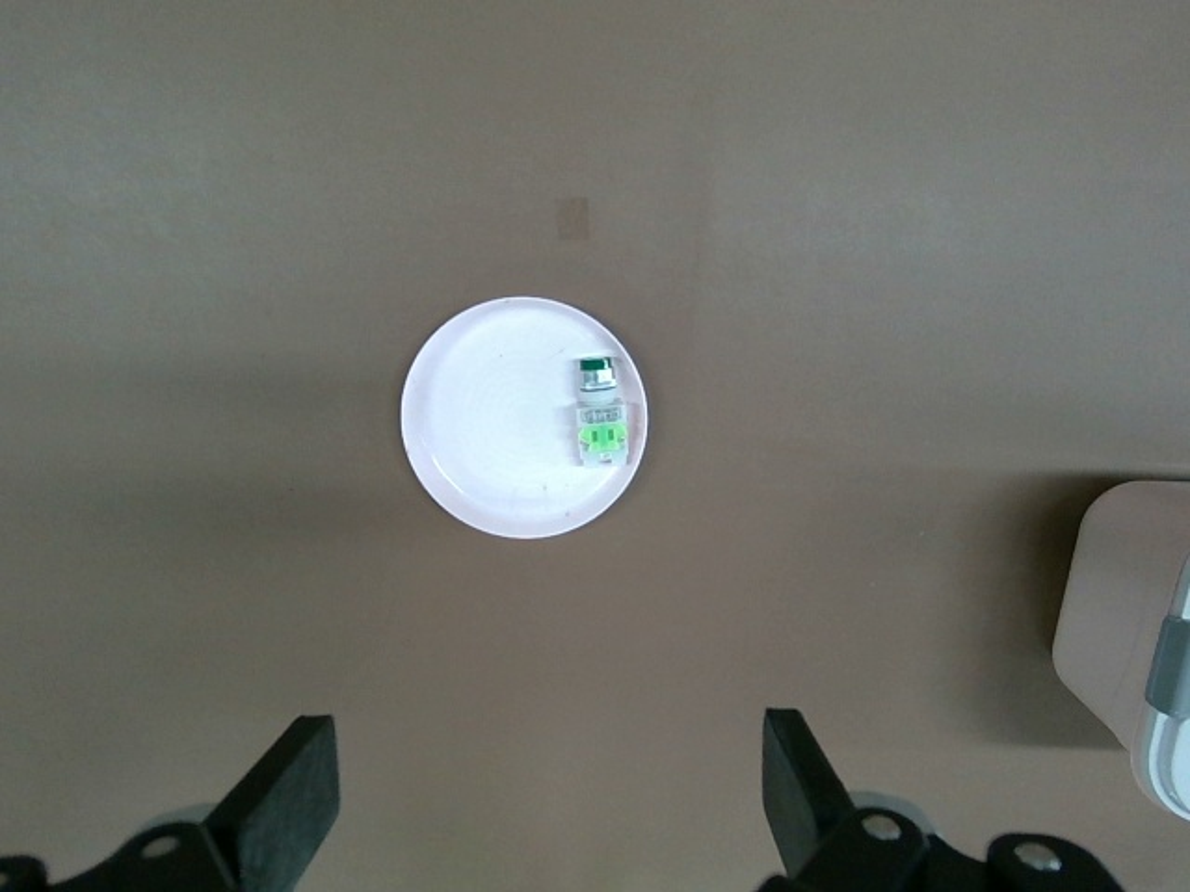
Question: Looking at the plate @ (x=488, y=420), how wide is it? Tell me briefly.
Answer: The real-world width of the plate @ (x=488, y=420) is close to 18.8 cm.

